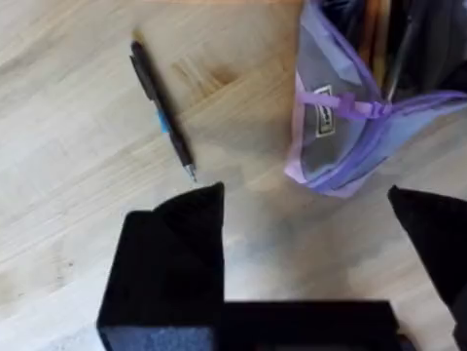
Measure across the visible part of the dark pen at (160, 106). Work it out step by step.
Physical size ≈ 14.6 cm
Edge pixels: (133, 43), (192, 180)
Size in pixels = √((192 − 133)² + (180 − 43)²) = 149 px
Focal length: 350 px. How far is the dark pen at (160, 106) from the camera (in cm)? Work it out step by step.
Distance from the camera = focal length × physical size / size in pixels = 350 × 14.6 / 149 = 34.3 cm
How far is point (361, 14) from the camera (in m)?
0.298
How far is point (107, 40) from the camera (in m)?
0.357
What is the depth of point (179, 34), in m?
0.350
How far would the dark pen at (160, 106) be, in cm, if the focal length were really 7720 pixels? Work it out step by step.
Distance from the camera = focal length × physical size / size in pixels = 7720 × 14.6 / 149 = 756.5 cm
